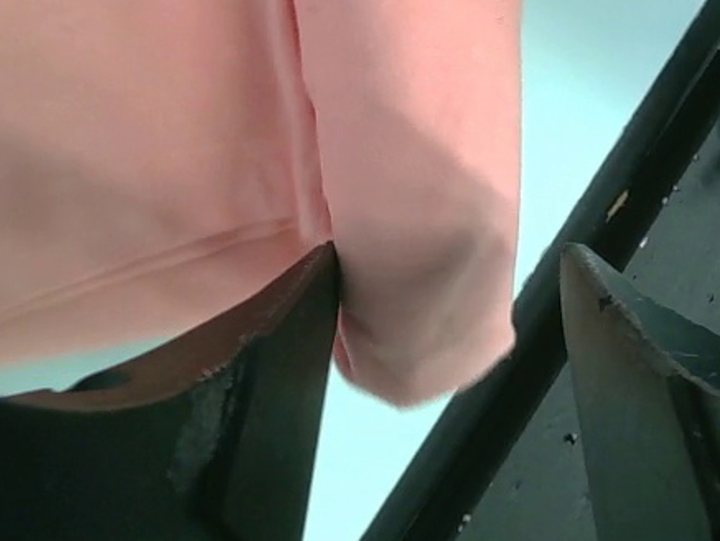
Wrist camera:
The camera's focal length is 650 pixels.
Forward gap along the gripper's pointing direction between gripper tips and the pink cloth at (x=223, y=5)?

about 51 mm

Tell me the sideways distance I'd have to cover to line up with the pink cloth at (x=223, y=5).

55 mm left

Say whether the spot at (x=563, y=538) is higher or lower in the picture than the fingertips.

lower

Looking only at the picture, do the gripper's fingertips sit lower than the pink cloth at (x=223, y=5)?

yes

